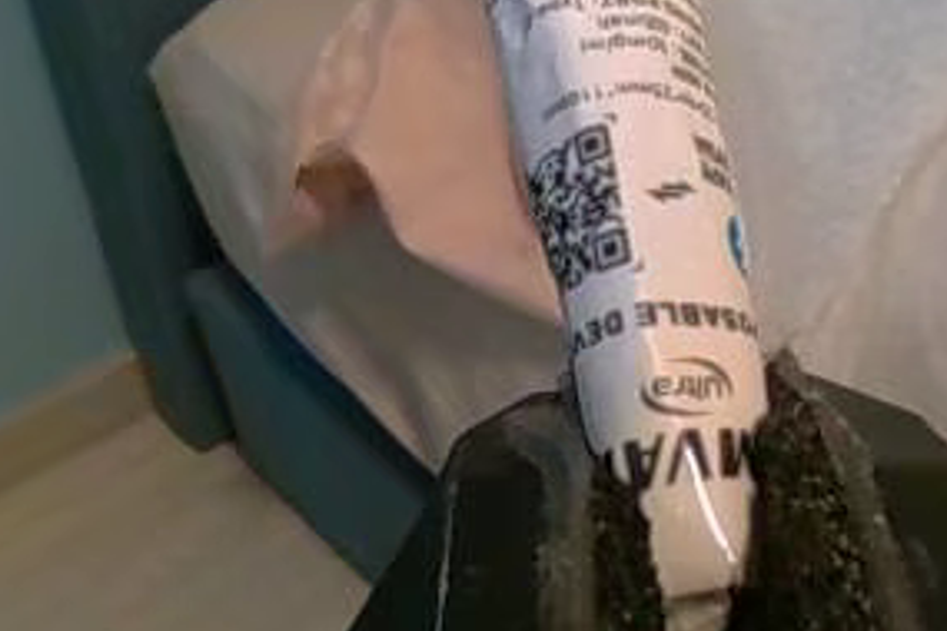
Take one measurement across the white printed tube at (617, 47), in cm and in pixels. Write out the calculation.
Real size: about 1.6 cm
Endpoints: (500, 68), (702, 32)
Apparent size = sqrt((702 - 500)^2 + (68 - 32)^2) = 205 px
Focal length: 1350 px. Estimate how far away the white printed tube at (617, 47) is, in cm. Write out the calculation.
Distance from the camera = focal length * real size / apparent size = 1350 * 1.6 / 205 = 10.5 cm
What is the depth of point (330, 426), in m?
0.881
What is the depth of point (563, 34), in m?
0.102
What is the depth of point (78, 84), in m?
0.898
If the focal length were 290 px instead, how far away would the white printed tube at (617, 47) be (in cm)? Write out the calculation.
Distance from the camera = focal length * real size / apparent size = 290 * 1.6 / 205 = 2.3 cm
